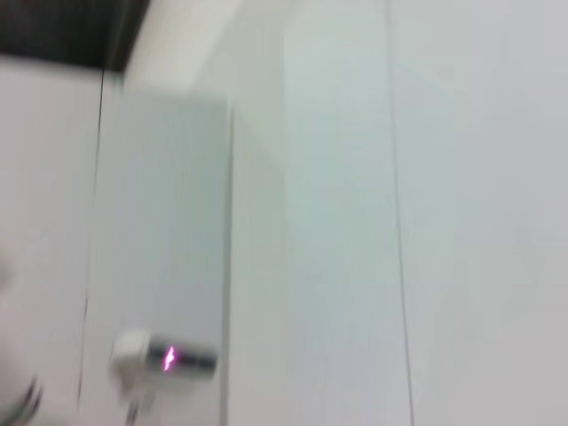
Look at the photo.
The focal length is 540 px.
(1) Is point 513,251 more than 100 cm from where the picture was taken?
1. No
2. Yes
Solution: 1
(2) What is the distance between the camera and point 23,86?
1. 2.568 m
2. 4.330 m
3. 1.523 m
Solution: 3
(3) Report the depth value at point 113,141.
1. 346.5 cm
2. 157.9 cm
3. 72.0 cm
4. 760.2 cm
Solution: 2
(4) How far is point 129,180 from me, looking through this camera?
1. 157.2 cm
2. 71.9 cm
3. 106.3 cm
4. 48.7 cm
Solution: 1
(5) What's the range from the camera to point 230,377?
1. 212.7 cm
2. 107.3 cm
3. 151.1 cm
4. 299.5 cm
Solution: 3
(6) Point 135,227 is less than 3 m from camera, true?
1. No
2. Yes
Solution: 2
